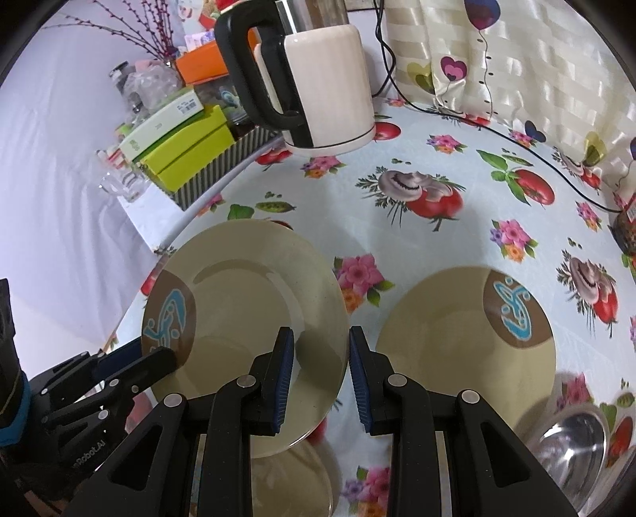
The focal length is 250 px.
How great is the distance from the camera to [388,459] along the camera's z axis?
13.0 cm

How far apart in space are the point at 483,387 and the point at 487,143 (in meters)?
0.34

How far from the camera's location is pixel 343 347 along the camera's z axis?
11.6 centimetres

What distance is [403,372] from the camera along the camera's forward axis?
0.15m

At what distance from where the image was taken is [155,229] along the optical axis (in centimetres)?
34.1

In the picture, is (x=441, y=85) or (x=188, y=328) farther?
(x=441, y=85)

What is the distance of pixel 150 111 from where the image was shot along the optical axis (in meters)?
0.45

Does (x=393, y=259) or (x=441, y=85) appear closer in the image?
(x=393, y=259)

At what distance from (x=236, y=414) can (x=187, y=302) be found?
11.3 centimetres

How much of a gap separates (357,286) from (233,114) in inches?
14.94

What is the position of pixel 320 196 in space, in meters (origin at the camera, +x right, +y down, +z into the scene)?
(0.004, -0.085, 0.270)

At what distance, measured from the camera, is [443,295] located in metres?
0.17

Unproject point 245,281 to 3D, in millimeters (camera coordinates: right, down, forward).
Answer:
(-44, 7, 145)

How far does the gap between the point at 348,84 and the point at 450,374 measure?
31.8 cm

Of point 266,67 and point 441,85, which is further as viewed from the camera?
point 441,85

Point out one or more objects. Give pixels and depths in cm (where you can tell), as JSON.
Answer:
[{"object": "cream kettle", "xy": [330, 84], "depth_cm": 22.7}, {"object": "steel bowl", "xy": [572, 449]}]

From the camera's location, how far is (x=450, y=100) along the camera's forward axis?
311mm

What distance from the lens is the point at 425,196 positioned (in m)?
0.24
